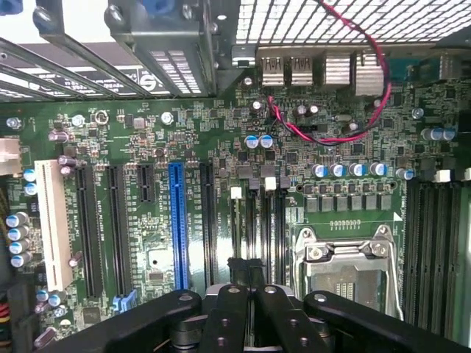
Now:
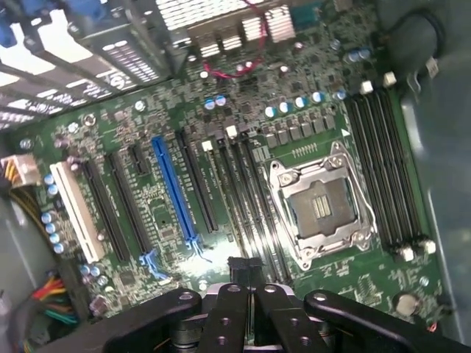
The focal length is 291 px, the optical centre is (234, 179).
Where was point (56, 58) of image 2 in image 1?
[77, 45]
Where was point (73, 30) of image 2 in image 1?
[115, 18]
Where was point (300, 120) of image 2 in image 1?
[351, 188]
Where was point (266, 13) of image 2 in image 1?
[358, 57]
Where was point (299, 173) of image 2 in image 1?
[332, 250]
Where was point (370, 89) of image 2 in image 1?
[447, 179]
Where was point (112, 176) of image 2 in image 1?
[109, 192]
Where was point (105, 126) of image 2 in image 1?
[118, 130]
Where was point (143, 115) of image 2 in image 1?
[168, 130]
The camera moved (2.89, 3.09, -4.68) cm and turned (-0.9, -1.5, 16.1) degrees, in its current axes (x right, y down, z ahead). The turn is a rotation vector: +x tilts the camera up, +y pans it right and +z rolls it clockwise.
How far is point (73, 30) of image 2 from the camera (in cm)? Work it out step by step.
Same point in image 1: (115, 18)
Lens distortion: small
With the camera's turn undone = (115, 18) rotated by (0.9, 1.5, -16.1) degrees = (83, 52)
Parallax in y = 52 − 30 = 22 px
Pixels from centre = 52 − 179 = -127 px
Depth = (focal length × move down − pixels from centre × move ahead) ÷ parallax = (291 × 3.09 − (-127) × (-4.68)) ÷ 22 = (899.19 − 594.36) ÷ 22 = 304.83 ÷ 22 = 13.9 cm
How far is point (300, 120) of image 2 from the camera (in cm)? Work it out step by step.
Same point in image 1: (351, 188)
Lens distortion: small
With the camera's turn undone = (351, 188) rotated by (0.9, 1.5, -16.1) degrees = (357, 149)
Parallax in x = 357 − 300 = 57 px
Pixels from centre = 357 − 234 = 123 px
Depth = (focal length × move right − pixels from centre × move ahead) ÷ parallax = (291 × 2.89 − 123 × (-4.68)) ÷ 57 = (840.99 − (-575.64)) ÷ 57 = 1416.63 ÷ 57 = 24.9 cm
